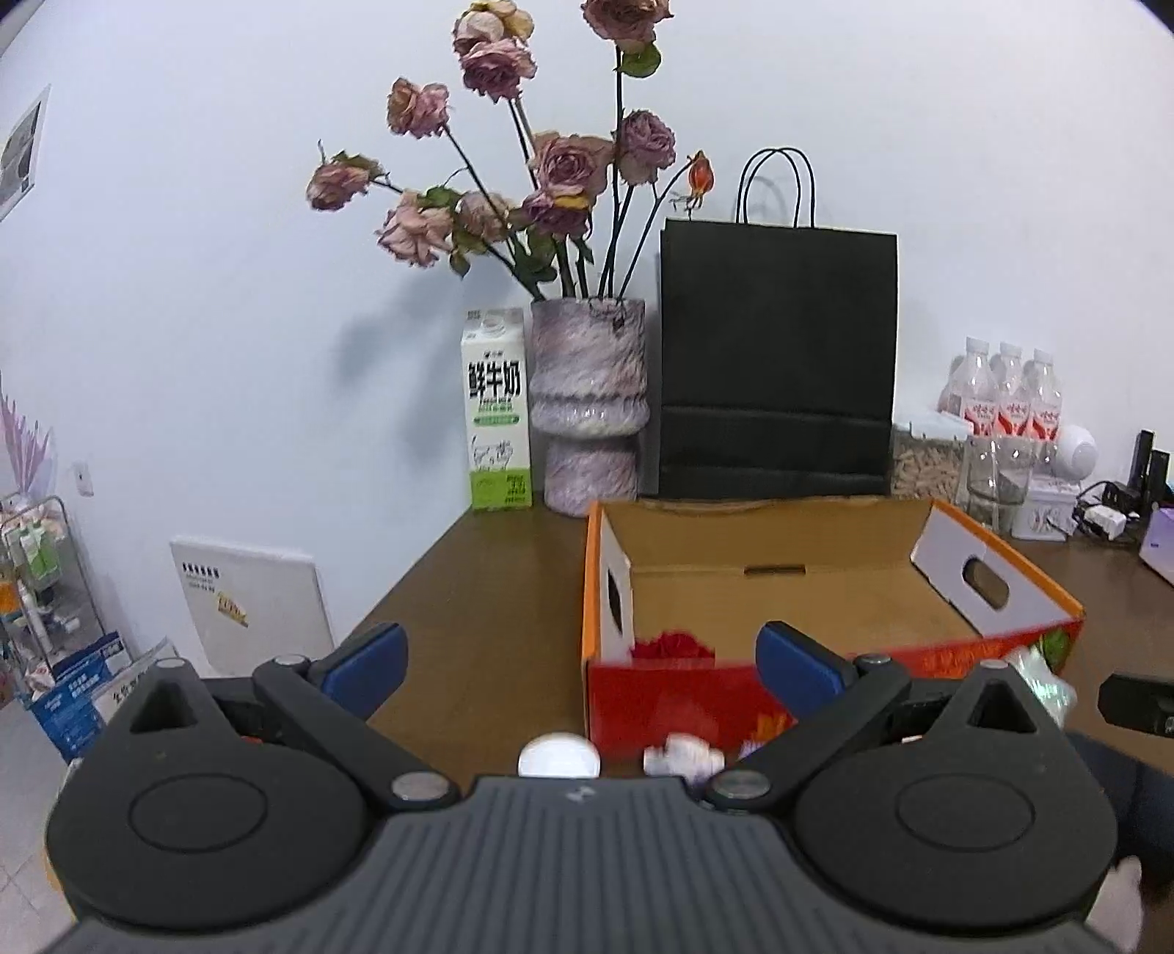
Prompt: How long is the milk carton at pixel x=495, y=405 at its longest point? Report lengths in mm. Digits only.
Response: 235

Prompt: Can the hand, opened 200 millimeters, get around the milk carton at pixel x=495, y=405? (Y/N)
Response: Y

Prompt: What is the depth value of the milk carton at pixel x=495, y=405? Report lengths in mm. Digits only.
Response: 614

